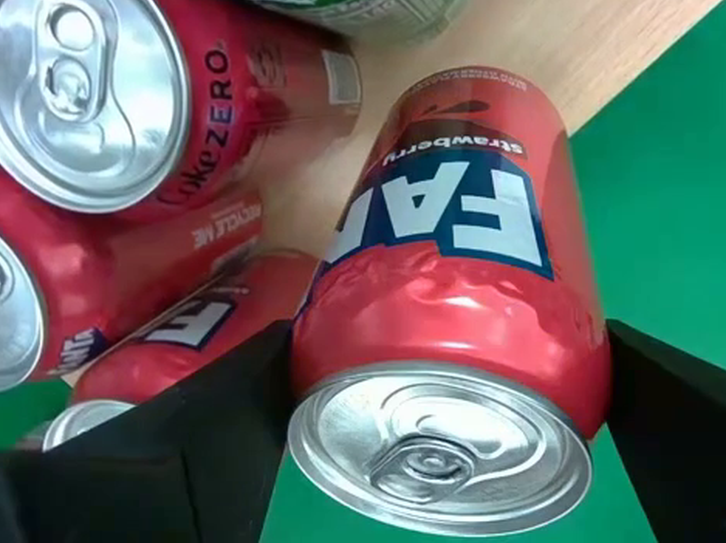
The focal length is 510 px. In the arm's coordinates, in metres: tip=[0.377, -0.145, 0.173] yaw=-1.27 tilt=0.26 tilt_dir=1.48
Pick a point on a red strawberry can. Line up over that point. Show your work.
Red strawberry can: at (449, 296)
Spot straight below the gripper: (456, 346)
Gap right in the picture: about 0.002 m
Gap up in the picture: about 0.019 m
Picture right, in the arm's axes = (cos(yaw), sin(yaw)) = (cos(-1.27), sin(-1.27)) = (0.296, -0.955)
Picture up, in the arm's axes = (-sin(yaw), cos(yaw)) = (0.955, 0.296)
Move = gap right * picture right + gap up * picture up = 0.002 * (0.296, -0.955) + 0.019 * (0.955, 0.296) = (0.019, 0.004) m
New position = tip + move = (0.377, -0.145) + (0.019, 0.004) = (0.396, -0.141) m
Distance to move = sqrt(0.019^2 + 0.004^2) = 0.019 m
Already lined up (within 0.02 m)? 0.019 < 0.02, so yes
